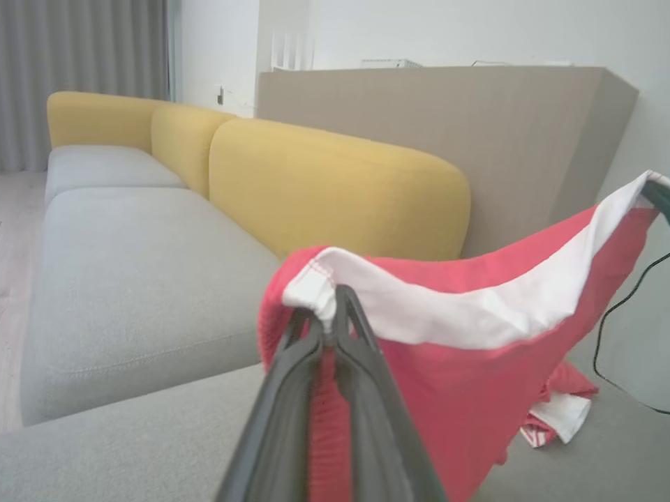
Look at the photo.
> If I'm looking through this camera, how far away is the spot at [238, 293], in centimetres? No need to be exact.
71 centimetres
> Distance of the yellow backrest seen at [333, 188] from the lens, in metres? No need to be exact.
0.80 metres
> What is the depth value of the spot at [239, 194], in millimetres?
1253 millimetres
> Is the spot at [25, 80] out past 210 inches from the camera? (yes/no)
no
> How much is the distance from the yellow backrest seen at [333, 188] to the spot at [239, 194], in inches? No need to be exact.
22 inches
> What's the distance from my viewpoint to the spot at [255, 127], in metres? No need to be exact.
1.24 metres
